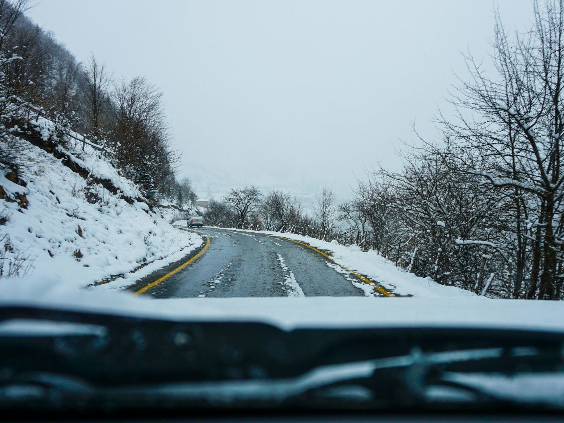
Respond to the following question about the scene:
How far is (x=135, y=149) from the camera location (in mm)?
22352

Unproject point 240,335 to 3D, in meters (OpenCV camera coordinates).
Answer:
(-0.14, 0.43, 1.22)

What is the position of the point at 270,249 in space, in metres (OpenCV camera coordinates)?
(-0.43, 1.65, 14.90)

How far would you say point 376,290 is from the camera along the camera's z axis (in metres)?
7.24

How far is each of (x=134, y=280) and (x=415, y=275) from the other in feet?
23.7

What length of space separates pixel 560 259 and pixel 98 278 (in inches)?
387

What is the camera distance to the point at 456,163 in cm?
811

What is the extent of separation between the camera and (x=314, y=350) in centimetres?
121

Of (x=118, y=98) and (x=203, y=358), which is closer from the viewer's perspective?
(x=203, y=358)

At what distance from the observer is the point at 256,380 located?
1.16 m

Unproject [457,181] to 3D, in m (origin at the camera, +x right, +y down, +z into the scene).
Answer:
(4.45, -0.77, 8.26)

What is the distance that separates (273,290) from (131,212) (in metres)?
11.1

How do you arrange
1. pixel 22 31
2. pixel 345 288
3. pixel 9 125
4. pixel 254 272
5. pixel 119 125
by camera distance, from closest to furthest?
1. pixel 345 288
2. pixel 254 272
3. pixel 9 125
4. pixel 22 31
5. pixel 119 125

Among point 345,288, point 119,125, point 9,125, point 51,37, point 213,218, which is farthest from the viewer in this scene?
point 213,218

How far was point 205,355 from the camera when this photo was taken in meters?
1.18

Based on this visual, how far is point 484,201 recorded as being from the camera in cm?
835

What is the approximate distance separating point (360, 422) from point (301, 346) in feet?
1.01

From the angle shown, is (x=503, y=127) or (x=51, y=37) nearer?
(x=503, y=127)

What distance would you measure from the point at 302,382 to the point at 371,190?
14.5m

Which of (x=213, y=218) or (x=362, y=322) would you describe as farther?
(x=213, y=218)

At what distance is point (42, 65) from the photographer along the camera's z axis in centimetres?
1823

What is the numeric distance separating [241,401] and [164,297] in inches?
216

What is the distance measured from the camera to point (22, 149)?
35.3 ft
